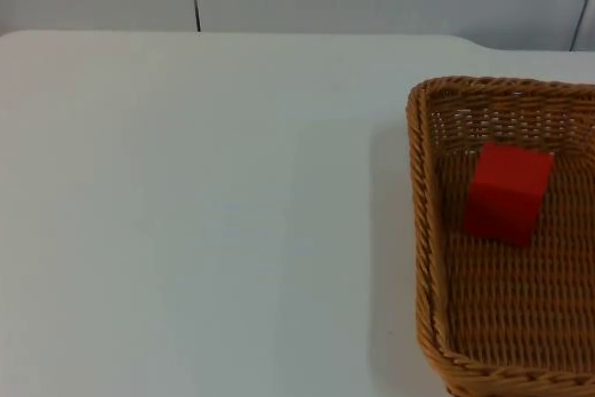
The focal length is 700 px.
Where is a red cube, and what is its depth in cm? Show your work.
Pixel: (508, 185)
Opposite edges: (497, 240), (517, 148)
Apparent size = √((517 − 497)² + (240 − 148)²) = 94 px
Actual size ≈ 6.7 cm
Depth = focal length × actual size / apparent size = 700 × 6.7 / 94 = 49.9 cm
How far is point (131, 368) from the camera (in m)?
0.462
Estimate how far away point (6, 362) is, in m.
0.464
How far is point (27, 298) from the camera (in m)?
0.498
